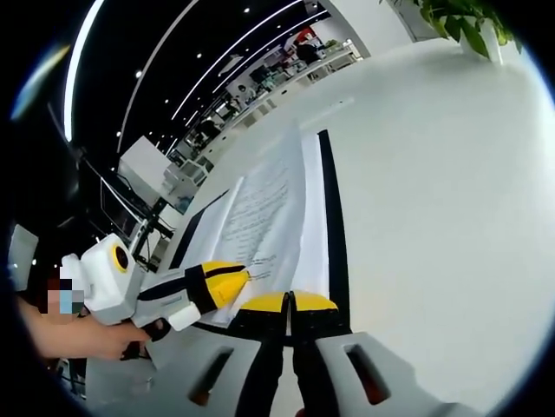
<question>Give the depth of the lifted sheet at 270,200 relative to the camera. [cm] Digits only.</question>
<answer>25.2</answer>
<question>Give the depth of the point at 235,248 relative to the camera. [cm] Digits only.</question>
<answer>23.1</answer>
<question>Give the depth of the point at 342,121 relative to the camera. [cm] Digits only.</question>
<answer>29.1</answer>
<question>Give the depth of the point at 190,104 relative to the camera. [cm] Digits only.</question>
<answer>436.6</answer>
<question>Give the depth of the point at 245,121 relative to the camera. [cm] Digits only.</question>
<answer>273.5</answer>
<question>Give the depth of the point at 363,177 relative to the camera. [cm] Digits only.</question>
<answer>17.6</answer>
